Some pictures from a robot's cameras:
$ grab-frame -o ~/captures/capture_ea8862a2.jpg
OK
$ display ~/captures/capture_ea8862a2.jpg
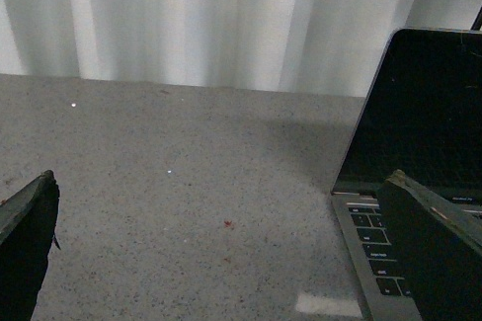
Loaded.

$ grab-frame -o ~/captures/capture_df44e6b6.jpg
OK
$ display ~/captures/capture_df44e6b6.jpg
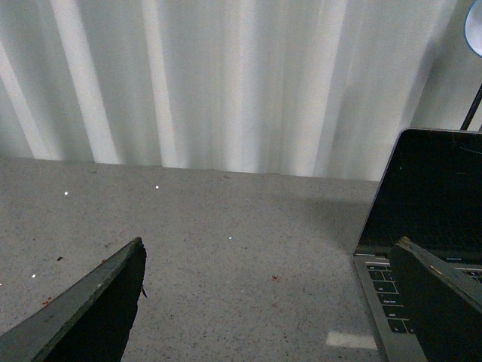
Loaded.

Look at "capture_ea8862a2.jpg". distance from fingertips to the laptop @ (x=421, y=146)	374 mm
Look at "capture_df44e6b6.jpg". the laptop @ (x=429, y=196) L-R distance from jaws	right 228 mm
